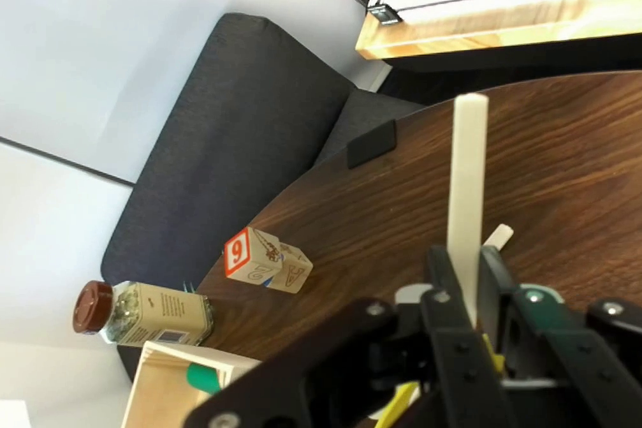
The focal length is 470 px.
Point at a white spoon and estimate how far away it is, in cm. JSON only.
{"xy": [467, 198], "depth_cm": 16.0}
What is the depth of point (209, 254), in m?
1.36
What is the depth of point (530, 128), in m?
0.29
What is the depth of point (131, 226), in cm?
139.7
